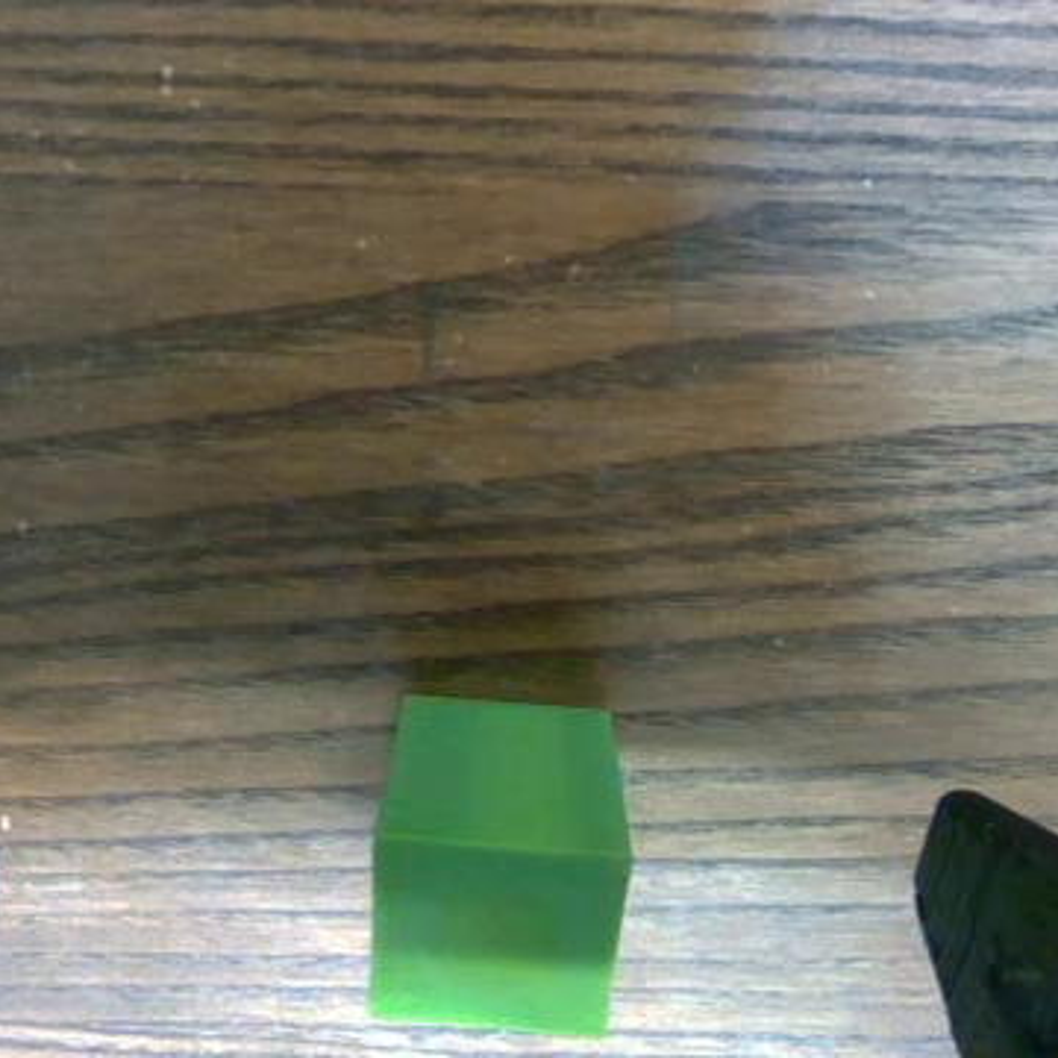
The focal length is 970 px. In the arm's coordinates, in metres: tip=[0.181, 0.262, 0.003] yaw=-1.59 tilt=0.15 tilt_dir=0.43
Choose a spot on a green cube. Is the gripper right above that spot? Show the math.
Green cube: pixel (504, 862)
Where the gripper would land: (457, 834)
Offset right in the image ≈ 0.005 m
Offset up in the image ≈ 0.000 m
Image right, in the arm's axes = (cos(yaw), sin(yaw)) = (cos(-1.59), sin(-1.59)) = (-0.019, -1.000)
Image up, in the arm's axes = (-sin(yaw), cos(yaw)) = (1.000, -0.019)
Move = offset right · image right + offset up · image up = 0.005 · (-0.019, -1.000) + 0.000 · (1.000, -0.019) = (0.000, -0.005) m
Goal = tip + move = (0.181, 0.262) + (0.000, -0.005) = (0.181, 0.257) m
Distance to move = √(0.000² + (-0.005)²) = 0.005 m
Lined up (within 0.02 m)? 0.005 < 0.02, so yes
